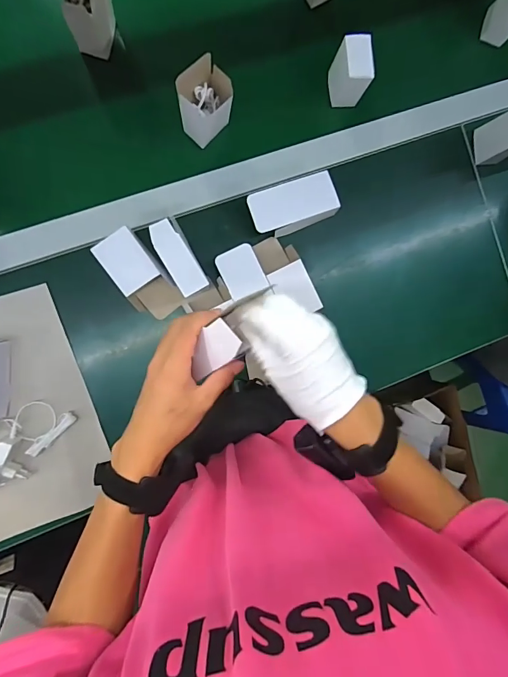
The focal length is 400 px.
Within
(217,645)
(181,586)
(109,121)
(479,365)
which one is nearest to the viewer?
(217,645)

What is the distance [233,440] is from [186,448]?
12.0 cm

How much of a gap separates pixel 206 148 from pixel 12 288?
383 mm

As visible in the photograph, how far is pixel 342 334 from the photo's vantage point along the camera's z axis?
0.94 meters

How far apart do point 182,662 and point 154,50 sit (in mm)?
757

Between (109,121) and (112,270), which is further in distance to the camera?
(109,121)

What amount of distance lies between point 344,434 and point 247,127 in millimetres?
549

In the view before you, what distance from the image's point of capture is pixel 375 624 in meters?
0.24

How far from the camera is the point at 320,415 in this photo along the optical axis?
354 millimetres

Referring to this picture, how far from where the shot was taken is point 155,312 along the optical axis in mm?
664

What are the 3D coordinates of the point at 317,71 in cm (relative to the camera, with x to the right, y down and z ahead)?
(10.9, -45.8, 68.2)

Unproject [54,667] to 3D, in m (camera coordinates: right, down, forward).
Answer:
(-0.150, 0.249, 0.315)

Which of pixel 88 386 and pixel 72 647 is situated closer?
pixel 72 647

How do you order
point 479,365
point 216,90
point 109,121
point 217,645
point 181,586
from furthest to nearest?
point 479,365 > point 109,121 > point 216,90 > point 181,586 > point 217,645

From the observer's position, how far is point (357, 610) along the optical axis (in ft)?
0.83

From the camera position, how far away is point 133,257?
0.62m

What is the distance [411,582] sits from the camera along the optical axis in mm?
259

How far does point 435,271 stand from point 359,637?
28.23 inches

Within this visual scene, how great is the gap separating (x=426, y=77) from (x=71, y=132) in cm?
70.8

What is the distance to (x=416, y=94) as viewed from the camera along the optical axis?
0.80m

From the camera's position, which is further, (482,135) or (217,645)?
(482,135)

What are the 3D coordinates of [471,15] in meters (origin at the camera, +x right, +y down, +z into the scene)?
(0.418, -0.619, 0.748)

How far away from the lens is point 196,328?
385 mm
